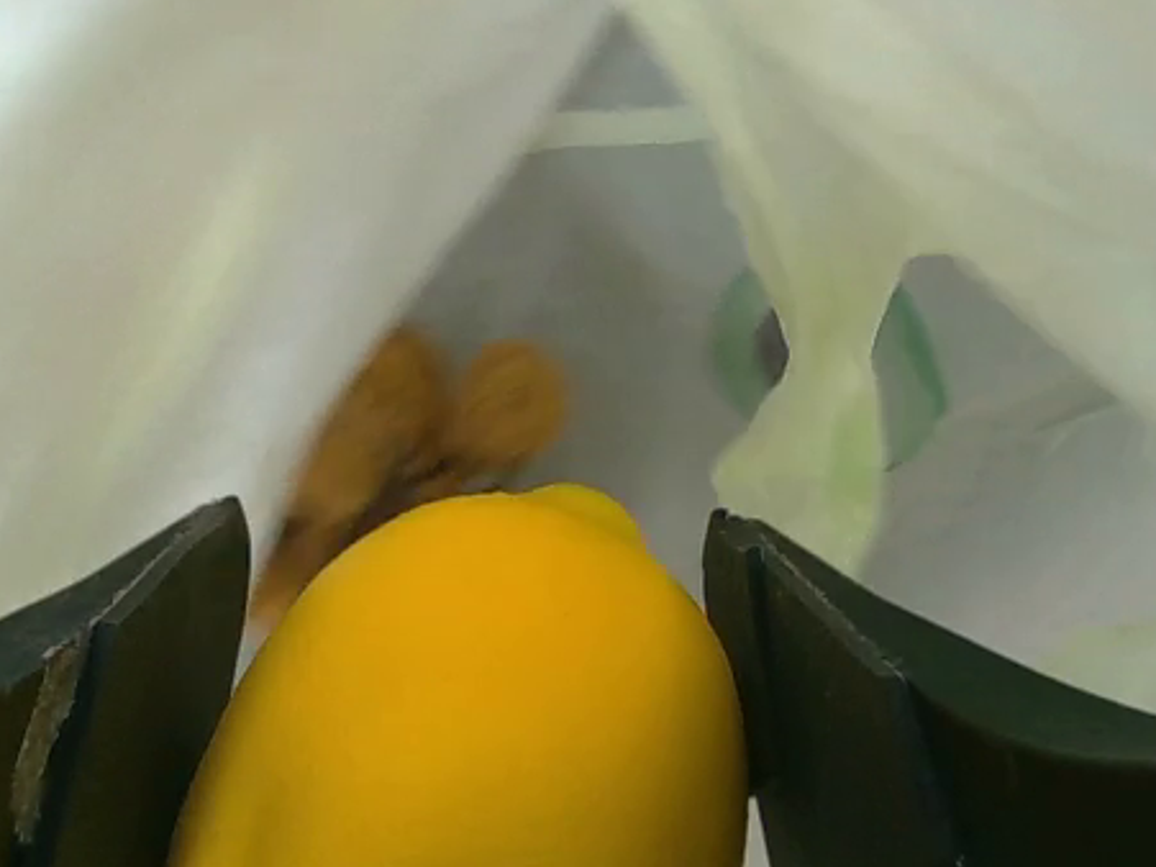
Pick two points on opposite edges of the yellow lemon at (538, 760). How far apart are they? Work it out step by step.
Physical size ≈ 5.9 cm
Edges: (206, 760), (742, 760)
Size in pixels = 742 − 206 = 536 px
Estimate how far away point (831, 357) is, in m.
0.22
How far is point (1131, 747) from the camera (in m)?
0.06
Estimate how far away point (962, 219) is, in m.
0.22
